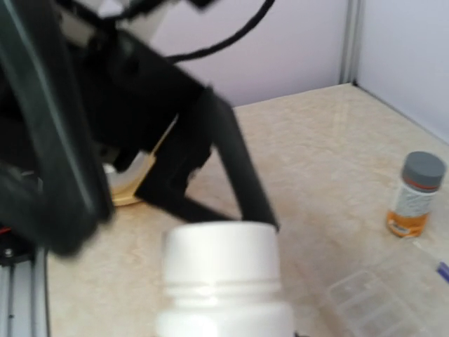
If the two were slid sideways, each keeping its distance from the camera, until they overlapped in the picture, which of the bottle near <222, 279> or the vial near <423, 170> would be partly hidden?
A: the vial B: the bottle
A
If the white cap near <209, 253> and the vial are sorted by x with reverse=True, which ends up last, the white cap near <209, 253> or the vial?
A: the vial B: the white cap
B
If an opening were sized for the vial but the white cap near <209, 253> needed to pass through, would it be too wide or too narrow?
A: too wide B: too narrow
A
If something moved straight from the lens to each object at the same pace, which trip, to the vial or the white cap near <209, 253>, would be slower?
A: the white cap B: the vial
B
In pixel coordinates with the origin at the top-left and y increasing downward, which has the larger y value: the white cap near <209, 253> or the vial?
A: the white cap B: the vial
A
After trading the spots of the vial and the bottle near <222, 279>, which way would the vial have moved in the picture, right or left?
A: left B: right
A
